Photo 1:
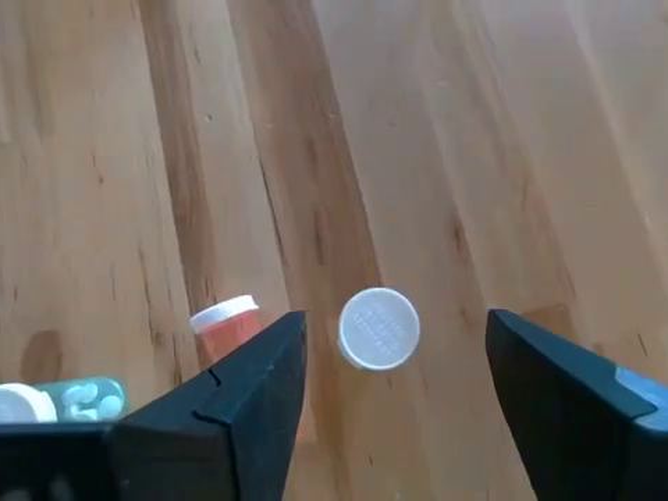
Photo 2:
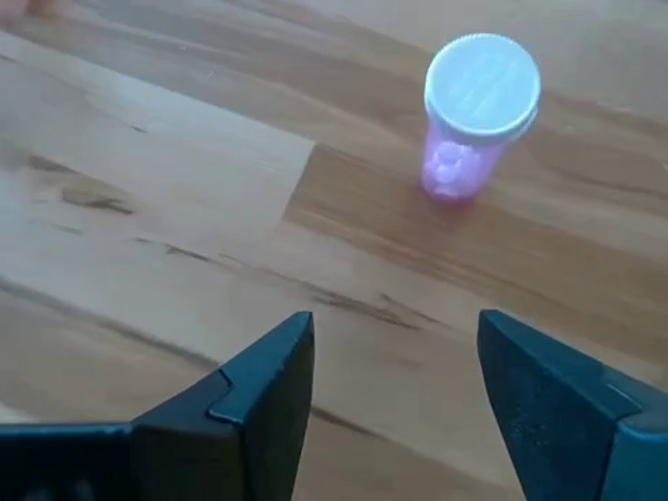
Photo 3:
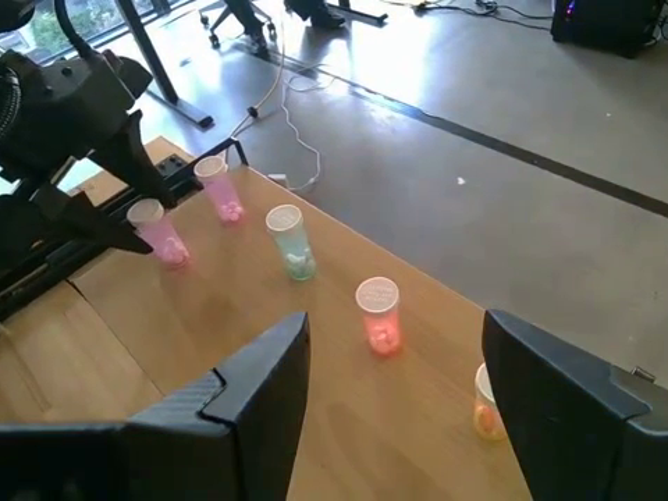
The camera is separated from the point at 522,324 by 93 mm.
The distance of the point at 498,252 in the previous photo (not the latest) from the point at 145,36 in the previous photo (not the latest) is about 169 mm.
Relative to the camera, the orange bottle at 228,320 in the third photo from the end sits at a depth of 193 mm.
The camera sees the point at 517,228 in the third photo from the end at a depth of 215 mm.
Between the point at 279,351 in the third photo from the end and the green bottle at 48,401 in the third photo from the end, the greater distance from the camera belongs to the green bottle at 48,401 in the third photo from the end.
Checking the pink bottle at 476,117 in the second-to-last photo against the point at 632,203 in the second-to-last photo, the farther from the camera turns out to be the point at 632,203 in the second-to-last photo.
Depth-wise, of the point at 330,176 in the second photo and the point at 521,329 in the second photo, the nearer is the point at 521,329 in the second photo.
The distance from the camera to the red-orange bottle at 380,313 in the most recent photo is 270 mm.
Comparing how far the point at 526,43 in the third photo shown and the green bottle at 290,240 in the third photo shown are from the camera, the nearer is the green bottle at 290,240 in the third photo shown.
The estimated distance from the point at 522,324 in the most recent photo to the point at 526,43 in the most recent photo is 2920 mm.
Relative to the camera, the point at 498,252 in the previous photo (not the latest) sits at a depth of 157 mm.
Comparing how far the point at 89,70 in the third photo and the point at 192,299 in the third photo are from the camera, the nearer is the point at 89,70 in the third photo.
